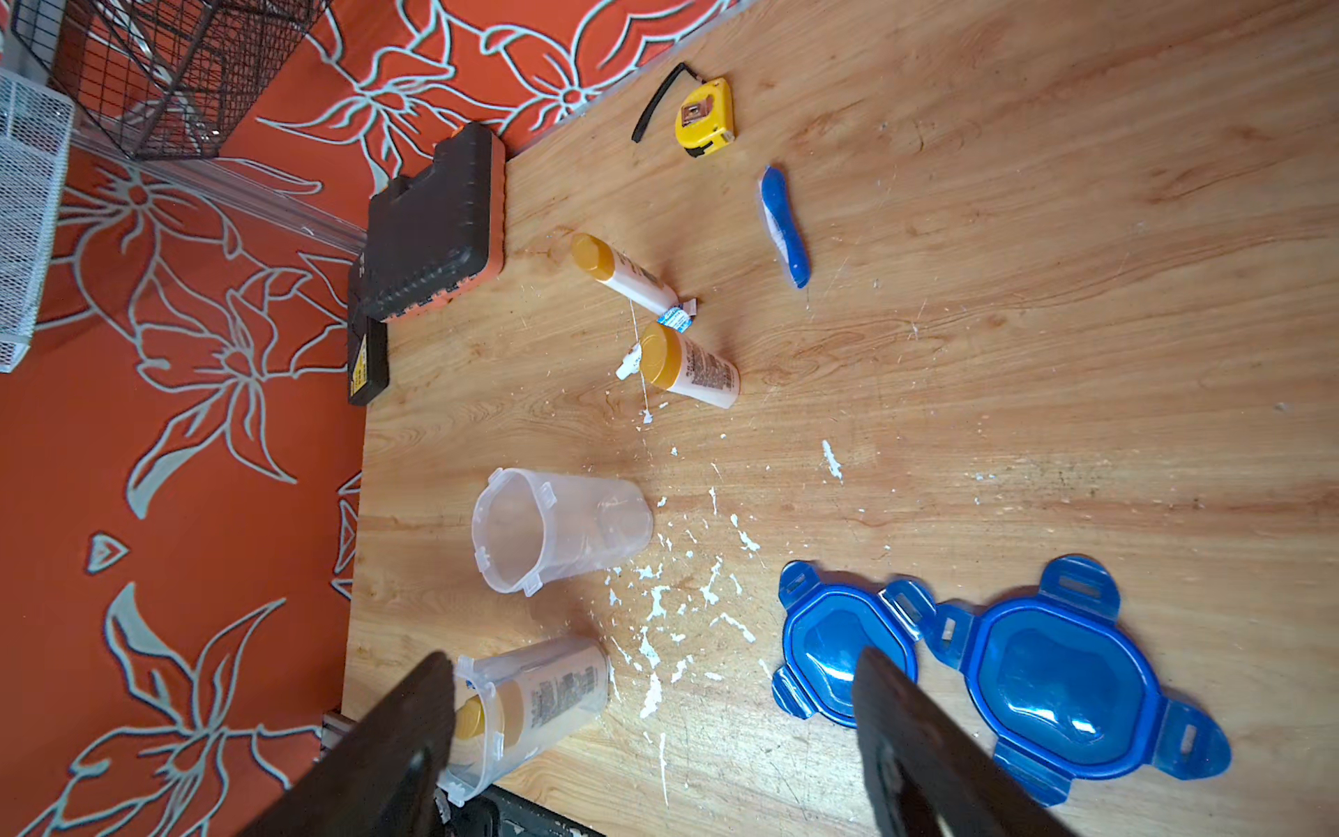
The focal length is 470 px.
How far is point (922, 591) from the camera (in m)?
0.304
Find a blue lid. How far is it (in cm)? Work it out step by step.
Location: (839, 620)
Edges: (834, 720), (857, 588)
Apparent size = sqrt((857 - 834)^2 + (720 - 588)^2) = 134 px
Actual size ≈ 8.6 cm
Distance from the camera = focal length * actual size / apparent size = 470 * 8.6 / 134 = 30.2 cm
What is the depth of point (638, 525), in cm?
41.1
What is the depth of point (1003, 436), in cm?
29.5
